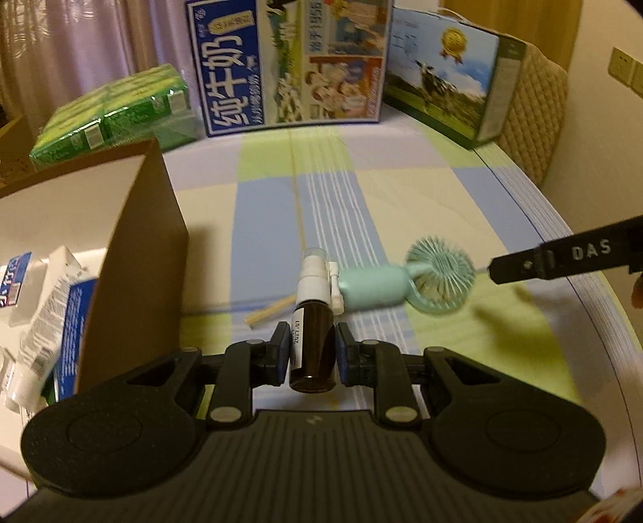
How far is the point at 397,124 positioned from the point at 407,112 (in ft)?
0.19

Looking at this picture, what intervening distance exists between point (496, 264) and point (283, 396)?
17.6cm

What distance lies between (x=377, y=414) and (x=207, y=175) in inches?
14.54

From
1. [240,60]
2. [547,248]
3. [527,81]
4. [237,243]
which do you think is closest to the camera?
[547,248]

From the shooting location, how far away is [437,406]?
0.242ft

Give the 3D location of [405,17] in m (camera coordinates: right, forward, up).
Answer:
(0.152, 0.368, 0.398)

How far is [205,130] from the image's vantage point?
1.425 feet

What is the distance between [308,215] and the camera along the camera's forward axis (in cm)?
31.8

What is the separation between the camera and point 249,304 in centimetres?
25.0

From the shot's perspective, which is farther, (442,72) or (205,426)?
(442,72)

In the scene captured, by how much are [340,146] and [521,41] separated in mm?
367

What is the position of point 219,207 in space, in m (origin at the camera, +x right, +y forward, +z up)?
(-0.108, 0.326, 0.055)

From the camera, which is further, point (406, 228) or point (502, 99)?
point (502, 99)

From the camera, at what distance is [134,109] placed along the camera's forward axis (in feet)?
1.08

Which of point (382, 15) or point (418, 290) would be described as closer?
point (418, 290)

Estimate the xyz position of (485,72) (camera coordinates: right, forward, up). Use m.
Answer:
(0.245, 0.320, 0.263)

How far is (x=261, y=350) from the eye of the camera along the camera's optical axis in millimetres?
106

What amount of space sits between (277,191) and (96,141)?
283mm

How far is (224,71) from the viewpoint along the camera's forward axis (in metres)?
0.35

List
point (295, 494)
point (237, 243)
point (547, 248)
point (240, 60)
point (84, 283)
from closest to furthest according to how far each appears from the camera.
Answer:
1. point (295, 494)
2. point (547, 248)
3. point (84, 283)
4. point (237, 243)
5. point (240, 60)

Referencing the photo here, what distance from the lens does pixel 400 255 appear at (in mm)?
285

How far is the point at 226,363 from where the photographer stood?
0.281 feet
